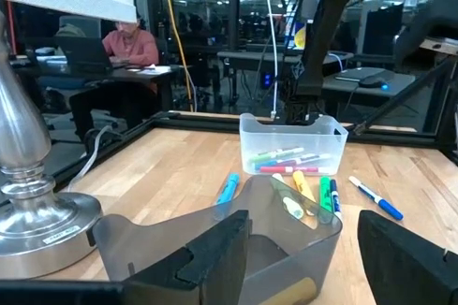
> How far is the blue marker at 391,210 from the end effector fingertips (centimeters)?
37.8 cm.
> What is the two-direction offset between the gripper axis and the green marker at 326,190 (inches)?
Right by 3.1 in / down by 5.6 in.
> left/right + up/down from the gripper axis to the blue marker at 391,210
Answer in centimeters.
Right by 16.6 cm / down by 15.1 cm.
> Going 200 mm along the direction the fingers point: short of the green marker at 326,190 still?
Yes.
